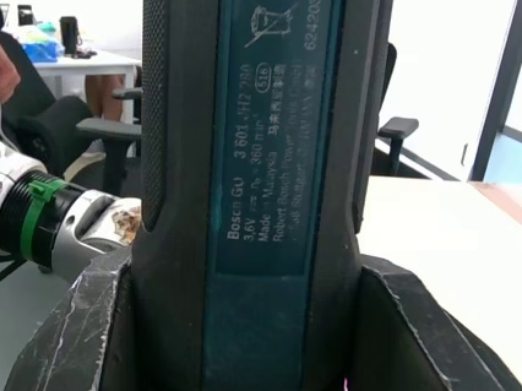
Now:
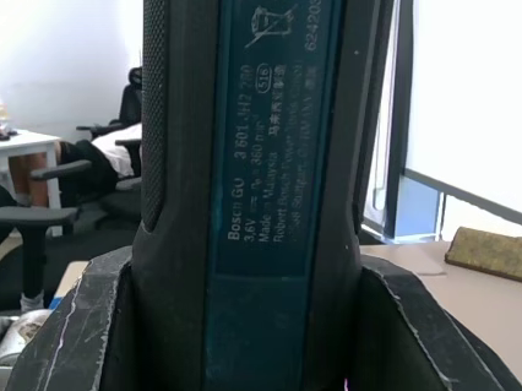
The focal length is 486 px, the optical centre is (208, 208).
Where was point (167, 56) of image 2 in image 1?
on the gripper
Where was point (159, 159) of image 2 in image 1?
on the gripper
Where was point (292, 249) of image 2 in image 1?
on the gripper
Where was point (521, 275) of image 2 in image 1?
out of view
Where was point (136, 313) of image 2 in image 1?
on the gripper
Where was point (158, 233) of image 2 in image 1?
on the gripper
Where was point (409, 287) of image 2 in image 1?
on the gripper
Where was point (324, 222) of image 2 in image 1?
on the gripper
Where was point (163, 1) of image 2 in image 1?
on the gripper
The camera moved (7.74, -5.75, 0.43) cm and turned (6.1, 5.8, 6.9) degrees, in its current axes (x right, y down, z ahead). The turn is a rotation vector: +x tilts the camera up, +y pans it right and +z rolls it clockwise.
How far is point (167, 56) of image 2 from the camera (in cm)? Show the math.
Same point in image 1: it moves with the camera, so can't triangulate
Depth by eye ≈ 6.3 cm
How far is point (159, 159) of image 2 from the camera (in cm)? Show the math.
Same point in image 1: it moves with the camera, so can't triangulate
Depth by eye ≈ 6.7 cm
